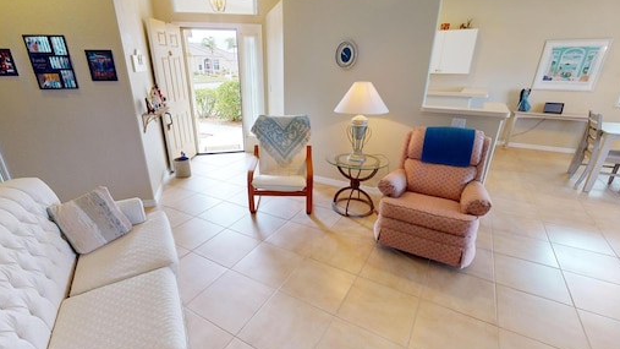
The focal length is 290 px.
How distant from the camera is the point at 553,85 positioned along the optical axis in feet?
17.0

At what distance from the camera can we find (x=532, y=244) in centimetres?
261

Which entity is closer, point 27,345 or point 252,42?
point 27,345

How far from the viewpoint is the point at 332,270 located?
7.19 ft

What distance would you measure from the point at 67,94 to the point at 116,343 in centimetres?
247

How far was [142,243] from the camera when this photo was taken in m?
1.66

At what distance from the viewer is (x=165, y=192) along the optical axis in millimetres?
3480

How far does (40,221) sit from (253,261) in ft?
4.46

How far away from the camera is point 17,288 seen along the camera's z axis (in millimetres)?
1086

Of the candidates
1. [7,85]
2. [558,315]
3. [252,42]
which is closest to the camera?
[558,315]

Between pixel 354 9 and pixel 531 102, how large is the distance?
4.12 meters

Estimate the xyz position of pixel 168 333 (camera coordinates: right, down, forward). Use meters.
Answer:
(-0.59, 0.66, 1.12)

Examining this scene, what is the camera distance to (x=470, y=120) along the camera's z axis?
2940 millimetres

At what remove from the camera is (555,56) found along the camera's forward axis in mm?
5057

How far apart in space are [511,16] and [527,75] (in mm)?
1009

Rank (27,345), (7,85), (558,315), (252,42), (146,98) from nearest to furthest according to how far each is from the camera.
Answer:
(27,345), (558,315), (7,85), (146,98), (252,42)

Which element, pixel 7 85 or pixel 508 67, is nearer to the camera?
pixel 7 85

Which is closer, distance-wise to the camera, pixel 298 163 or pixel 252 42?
pixel 298 163

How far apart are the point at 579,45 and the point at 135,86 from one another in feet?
21.1

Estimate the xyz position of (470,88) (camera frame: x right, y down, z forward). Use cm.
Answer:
(295, -158, 565)

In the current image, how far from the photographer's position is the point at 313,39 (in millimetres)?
3398

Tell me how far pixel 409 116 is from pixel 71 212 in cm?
300

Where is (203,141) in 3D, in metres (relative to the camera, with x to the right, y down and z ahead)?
(-2.22, -0.66, 5.80)
